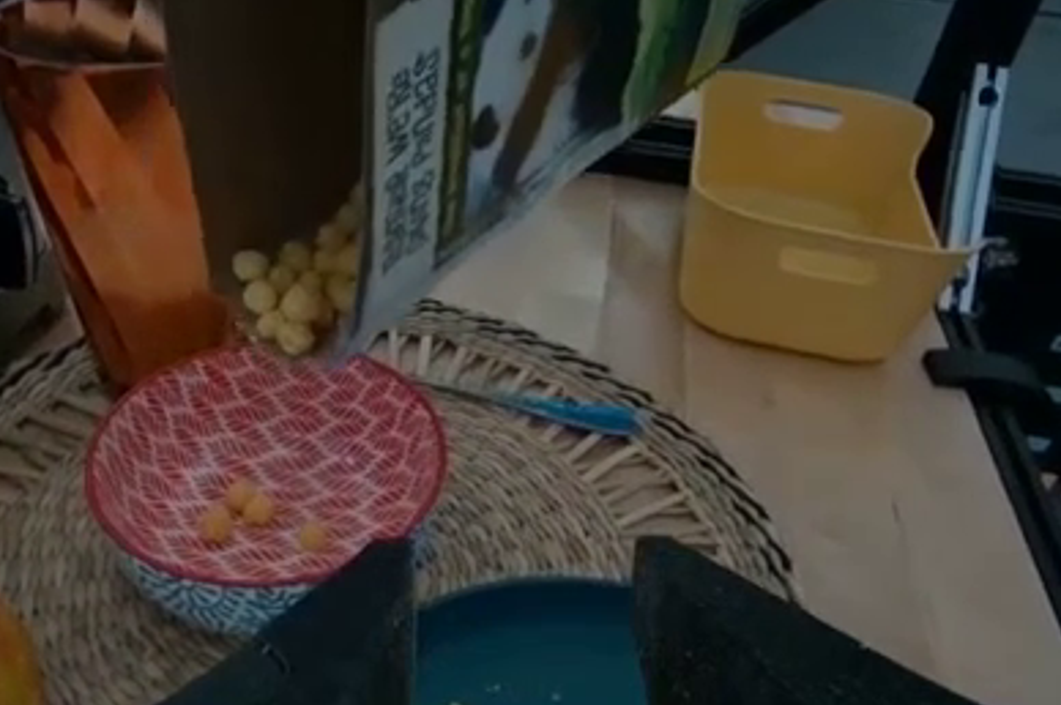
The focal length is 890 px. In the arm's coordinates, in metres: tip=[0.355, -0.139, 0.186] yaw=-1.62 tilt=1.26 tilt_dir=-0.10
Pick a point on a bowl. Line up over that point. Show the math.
Bowl: at (263, 465)
Going straight down, the gripper lands: below the picture
Gap right in the picture ≈ -0.066 m
Gap up in the picture ≈ 0.183 m
Picture right, in the arm's axes = (cos(yaw), sin(yaw)) = (cos(-1.62), sin(-1.62)) = (-0.049, -0.999)
Picture up, in the arm's axes = (-sin(yaw), cos(yaw)) = (0.999, -0.049)
Move = gap right × picture right + gap up × picture up = -0.066 × (-0.049, -0.999) + 0.183 × (0.999, -0.049) = (0.186, 0.057) m
Target = tip + move = (0.355, -0.139) + (0.186, 0.057) = (0.541, -0.082) m
Distance to move = √(0.186² + 0.057²) = 0.195 m
Already lined up (within 0.02 m)? 0.195 ≥ 0.02, so no
